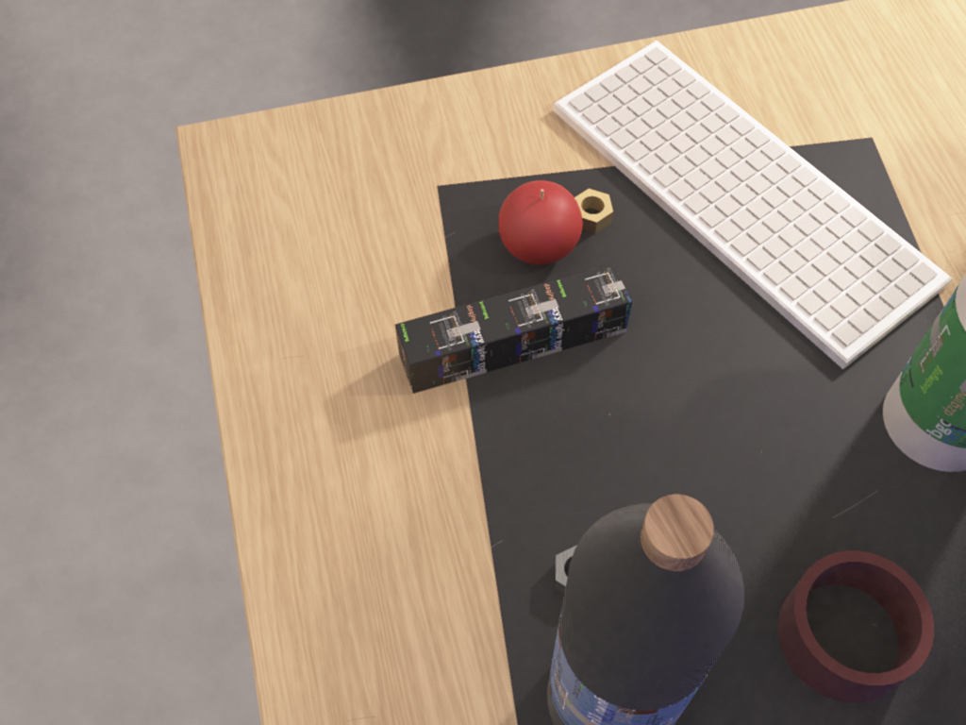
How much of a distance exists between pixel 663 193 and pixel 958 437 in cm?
32.1

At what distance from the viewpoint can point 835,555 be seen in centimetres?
74.2

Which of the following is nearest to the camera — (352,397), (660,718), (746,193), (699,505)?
(699,505)

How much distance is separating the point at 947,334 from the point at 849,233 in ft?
0.700

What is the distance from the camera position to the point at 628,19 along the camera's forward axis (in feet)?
6.647

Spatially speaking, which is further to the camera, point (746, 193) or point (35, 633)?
point (35, 633)

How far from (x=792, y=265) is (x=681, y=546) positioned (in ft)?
1.619

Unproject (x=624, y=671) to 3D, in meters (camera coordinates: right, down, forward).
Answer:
(0.069, 0.151, 0.530)

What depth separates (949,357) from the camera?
0.734 meters

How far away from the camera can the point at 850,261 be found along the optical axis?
2.983ft

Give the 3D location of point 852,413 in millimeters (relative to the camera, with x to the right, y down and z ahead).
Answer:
(291, 40, 852)

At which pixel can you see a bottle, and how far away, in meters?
(643, 615), 0.503 meters

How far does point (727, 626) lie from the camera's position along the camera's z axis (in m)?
0.523

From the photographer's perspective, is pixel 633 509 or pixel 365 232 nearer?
pixel 633 509

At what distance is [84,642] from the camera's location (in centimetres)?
143.7

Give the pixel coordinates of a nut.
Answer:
(597, 204)

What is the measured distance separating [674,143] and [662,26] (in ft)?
3.736

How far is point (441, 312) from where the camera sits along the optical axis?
0.847m

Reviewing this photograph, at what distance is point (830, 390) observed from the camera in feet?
2.830
